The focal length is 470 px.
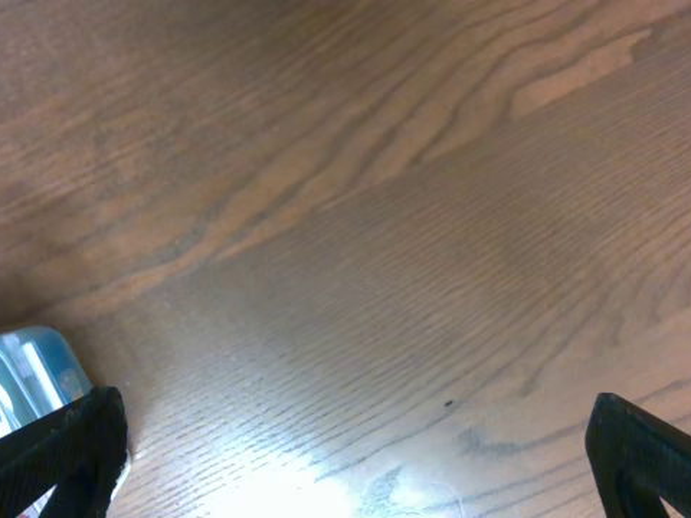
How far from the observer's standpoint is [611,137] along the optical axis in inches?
12.81

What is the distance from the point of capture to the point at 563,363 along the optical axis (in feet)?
1.080

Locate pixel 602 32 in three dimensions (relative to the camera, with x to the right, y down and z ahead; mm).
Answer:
(181, -160, 322)

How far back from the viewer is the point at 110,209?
29.6 cm

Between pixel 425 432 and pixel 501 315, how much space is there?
9.7 centimetres

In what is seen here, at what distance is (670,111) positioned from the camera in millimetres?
329

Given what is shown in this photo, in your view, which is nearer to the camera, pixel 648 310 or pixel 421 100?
pixel 421 100

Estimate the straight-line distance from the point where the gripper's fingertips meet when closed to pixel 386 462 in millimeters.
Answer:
250

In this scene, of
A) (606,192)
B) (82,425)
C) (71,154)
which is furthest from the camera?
(606,192)

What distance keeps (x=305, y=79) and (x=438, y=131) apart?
0.094m

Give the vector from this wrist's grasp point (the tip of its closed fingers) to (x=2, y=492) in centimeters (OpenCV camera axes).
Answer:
(-4.9, -0.2, -3.0)

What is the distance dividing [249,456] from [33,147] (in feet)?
0.785

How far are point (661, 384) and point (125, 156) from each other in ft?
1.332

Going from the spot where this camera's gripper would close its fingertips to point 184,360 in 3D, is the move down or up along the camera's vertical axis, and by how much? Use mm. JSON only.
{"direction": "down", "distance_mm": 31}

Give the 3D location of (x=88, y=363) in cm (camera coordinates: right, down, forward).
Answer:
(-16.3, 6.6, 29.9)

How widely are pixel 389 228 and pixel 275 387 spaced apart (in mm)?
130

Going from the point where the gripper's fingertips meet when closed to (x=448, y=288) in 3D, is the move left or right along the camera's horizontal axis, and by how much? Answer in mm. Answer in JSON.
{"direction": "right", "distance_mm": 69}

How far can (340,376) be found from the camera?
31.4cm

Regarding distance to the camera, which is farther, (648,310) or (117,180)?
(648,310)

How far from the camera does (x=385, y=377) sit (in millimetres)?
317

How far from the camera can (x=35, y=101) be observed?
289mm

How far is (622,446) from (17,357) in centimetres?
27.5

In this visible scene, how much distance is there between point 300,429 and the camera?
0.313 metres

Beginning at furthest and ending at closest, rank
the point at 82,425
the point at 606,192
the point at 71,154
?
the point at 606,192 → the point at 71,154 → the point at 82,425

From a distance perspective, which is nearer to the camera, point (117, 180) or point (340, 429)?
point (117, 180)

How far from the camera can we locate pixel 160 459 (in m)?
0.305

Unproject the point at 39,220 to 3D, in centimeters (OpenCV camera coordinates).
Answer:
(-19.0, -2.4, 29.2)
